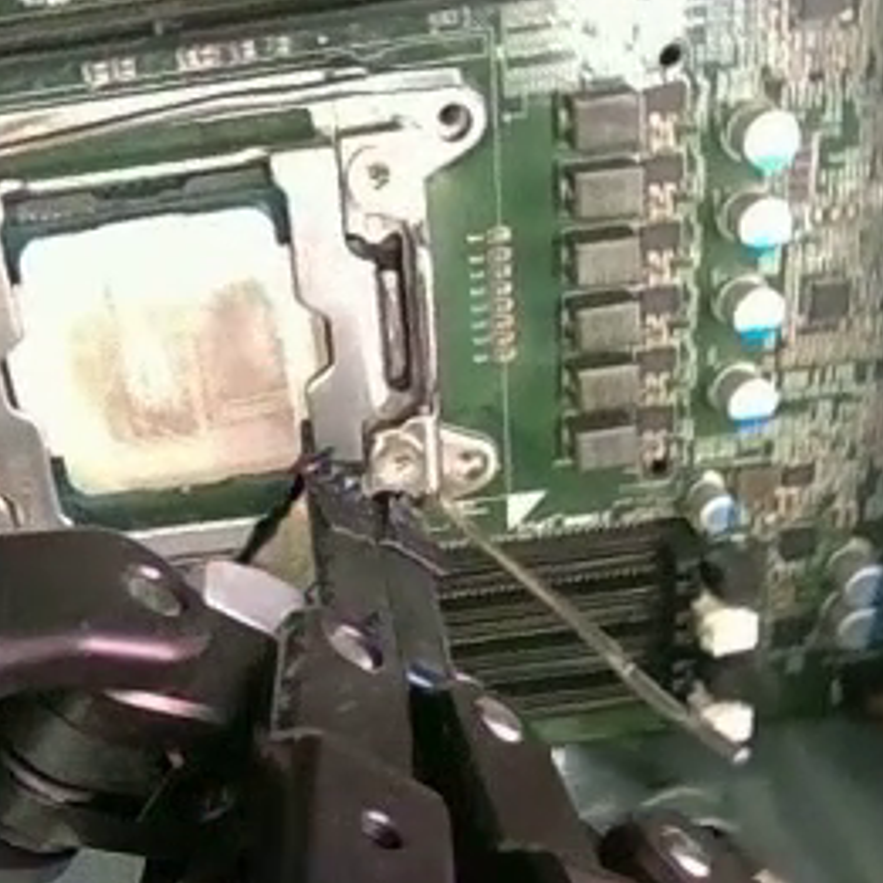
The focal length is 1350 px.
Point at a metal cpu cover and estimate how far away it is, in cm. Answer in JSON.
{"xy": [153, 346], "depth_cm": 20.5}
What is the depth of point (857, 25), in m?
0.190
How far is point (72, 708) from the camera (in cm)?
10.6
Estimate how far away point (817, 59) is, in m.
0.193
